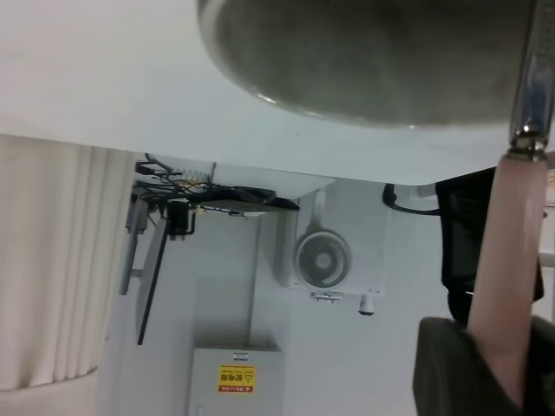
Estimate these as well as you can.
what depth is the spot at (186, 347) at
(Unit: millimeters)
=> 2653 mm or so.
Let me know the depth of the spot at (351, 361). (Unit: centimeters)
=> Its depth is about 276.7 cm.
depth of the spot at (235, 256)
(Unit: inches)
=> Somewhere near 107.5 in.
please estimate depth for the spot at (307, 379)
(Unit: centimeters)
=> Roughly 272.5 cm from the viewpoint.
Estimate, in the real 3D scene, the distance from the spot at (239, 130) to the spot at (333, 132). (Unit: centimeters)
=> Around 9.4 cm.
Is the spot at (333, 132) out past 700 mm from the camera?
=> No
